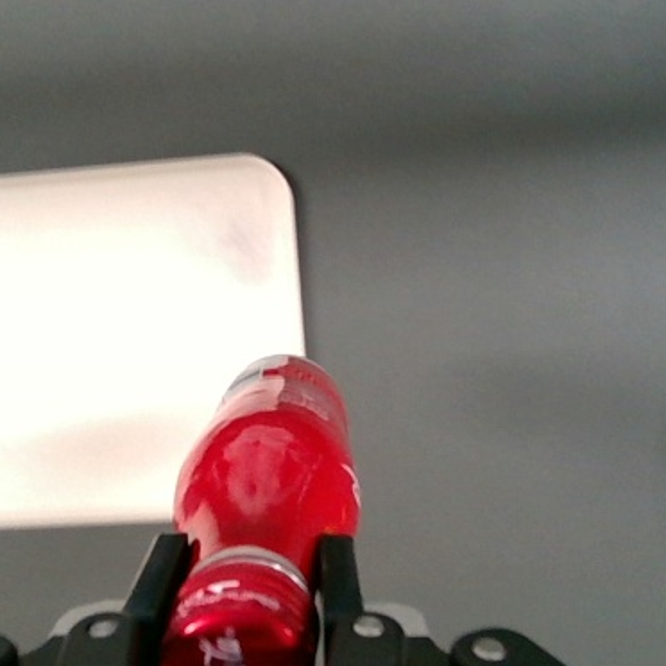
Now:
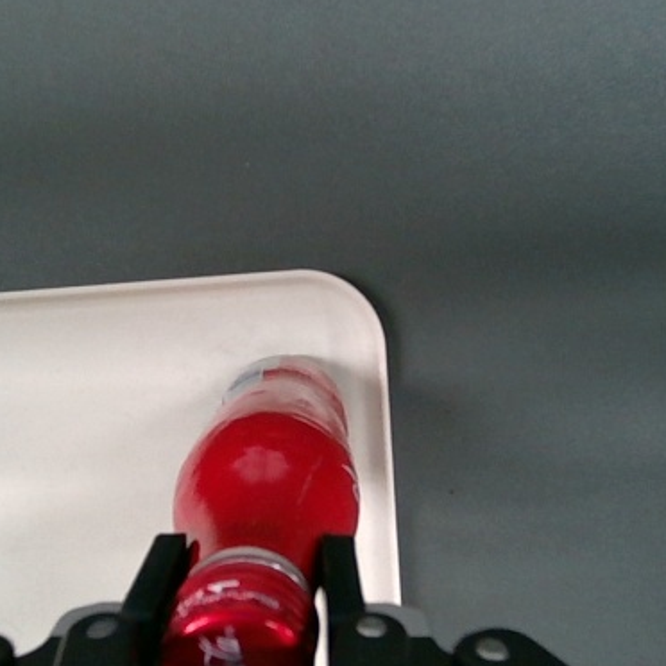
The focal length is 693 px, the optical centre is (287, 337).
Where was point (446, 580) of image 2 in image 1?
[333, 347]
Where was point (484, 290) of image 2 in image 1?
[353, 170]
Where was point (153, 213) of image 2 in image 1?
[155, 125]
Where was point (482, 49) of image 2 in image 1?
[351, 22]
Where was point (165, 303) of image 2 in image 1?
[163, 179]
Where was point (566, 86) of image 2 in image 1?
[402, 45]
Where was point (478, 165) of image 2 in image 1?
[349, 94]
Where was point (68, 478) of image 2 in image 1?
[107, 286]
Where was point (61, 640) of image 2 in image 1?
on the gripper
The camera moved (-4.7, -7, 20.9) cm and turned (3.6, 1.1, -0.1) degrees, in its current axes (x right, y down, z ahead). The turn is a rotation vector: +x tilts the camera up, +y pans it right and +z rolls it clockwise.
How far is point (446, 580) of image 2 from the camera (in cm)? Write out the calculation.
Match in image 1: (333, 347)
Lens distortion: small
With the camera's turn undone = (333, 347) rotated by (-3.6, -1.1, 0.1) degrees = (320, 391)
Disparity in y = 391 - 580 = -189 px
Pixels from centre = 391 - 337 = 54 px
Depth = (focal length * move down - pixels from centre * move ahead) / disparity = (693 * (-7) - 54 * 20.9) / (-189) = (-4851 - 1128.6) / (-189) = -5979.6 / (-189) = 31.6 cm
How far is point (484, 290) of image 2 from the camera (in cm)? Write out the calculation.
Match in image 1: (353, 170)
Lens distortion: small
With the camera's turn undone = (353, 170) rotated by (-3.6, -1.1, 0.1) degrees = (339, 216)
Disparity in x = 339 - 484 = -145 px
Pixels from centre = 339 - 287 = 52 px
Depth = (focal length * move right - pixels from centre * move ahead) / disparity = (693 * (-4.7) - 52 * 20.9) / (-145) = (-3257.1 - 1086.8) / (-145) = -4343.9 / (-145) = 30.0 cm
